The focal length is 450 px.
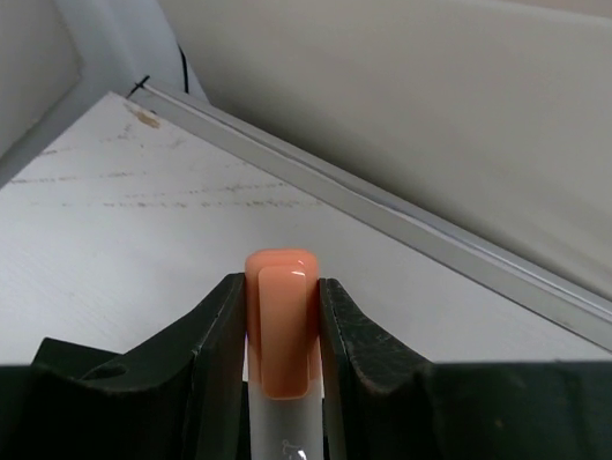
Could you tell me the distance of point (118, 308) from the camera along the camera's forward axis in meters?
0.340

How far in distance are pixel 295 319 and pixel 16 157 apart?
47.3 cm

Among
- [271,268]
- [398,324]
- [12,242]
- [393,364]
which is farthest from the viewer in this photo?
[12,242]

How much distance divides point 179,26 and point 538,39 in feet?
1.109

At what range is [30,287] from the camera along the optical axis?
34.8cm

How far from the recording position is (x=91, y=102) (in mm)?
541

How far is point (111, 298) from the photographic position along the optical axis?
34.4 centimetres

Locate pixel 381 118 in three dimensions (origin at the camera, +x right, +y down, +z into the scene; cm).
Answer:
(6.0, -8.8, 36.0)

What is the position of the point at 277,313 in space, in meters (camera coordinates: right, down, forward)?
(-0.008, 0.025, 0.135)

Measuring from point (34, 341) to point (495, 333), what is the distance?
342 mm

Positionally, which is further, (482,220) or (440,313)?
(482,220)

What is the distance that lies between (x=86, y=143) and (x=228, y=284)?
0.349 meters

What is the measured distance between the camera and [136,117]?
0.431 metres

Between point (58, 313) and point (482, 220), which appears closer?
point (58, 313)

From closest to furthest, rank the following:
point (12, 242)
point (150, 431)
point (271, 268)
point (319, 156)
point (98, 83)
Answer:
1. point (150, 431)
2. point (271, 268)
3. point (12, 242)
4. point (319, 156)
5. point (98, 83)

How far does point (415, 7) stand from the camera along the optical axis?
10.34 inches

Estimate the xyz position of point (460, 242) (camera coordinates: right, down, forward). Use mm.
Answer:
(131, 10, 384)

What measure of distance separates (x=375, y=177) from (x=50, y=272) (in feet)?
0.960

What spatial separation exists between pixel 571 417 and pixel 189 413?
53 millimetres

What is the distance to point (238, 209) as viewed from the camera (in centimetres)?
38.3

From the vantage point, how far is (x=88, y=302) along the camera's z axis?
1.122ft

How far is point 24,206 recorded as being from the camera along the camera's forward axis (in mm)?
382
